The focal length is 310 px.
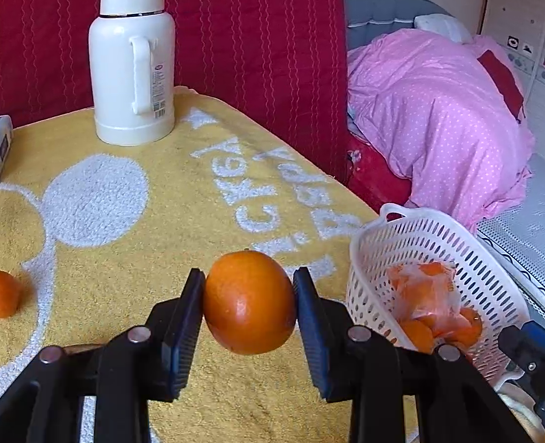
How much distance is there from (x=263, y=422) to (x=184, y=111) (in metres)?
0.451

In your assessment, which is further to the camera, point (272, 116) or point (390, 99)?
point (390, 99)

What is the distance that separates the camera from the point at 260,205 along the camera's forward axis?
332 millimetres

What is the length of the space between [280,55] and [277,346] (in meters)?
0.973

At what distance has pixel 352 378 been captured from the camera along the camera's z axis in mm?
71

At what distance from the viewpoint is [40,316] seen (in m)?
0.189

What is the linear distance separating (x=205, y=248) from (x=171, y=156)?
0.502 feet

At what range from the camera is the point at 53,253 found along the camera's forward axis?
234 mm

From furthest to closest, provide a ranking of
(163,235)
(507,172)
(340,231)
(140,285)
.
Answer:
(507,172), (340,231), (163,235), (140,285)

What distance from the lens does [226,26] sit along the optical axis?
75.4 centimetres

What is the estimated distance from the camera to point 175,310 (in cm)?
9.1

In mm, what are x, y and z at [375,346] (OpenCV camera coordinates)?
(29, 35, 76)

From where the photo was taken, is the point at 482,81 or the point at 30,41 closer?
the point at 30,41

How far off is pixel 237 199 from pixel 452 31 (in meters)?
2.018

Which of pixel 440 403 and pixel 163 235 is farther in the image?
pixel 163 235

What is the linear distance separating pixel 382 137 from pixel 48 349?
1.260 meters

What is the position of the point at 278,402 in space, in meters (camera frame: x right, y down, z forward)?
(0.007, 0.129, 0.189)

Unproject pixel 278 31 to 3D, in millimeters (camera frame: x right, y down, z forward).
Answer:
(29, -608, 848)

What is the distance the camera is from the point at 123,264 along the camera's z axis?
0.248 m

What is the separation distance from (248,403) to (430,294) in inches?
6.48

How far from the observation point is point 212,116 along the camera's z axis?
0.467m

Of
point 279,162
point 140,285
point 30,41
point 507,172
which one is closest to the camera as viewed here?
point 140,285

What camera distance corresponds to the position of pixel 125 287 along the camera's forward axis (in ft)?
0.760
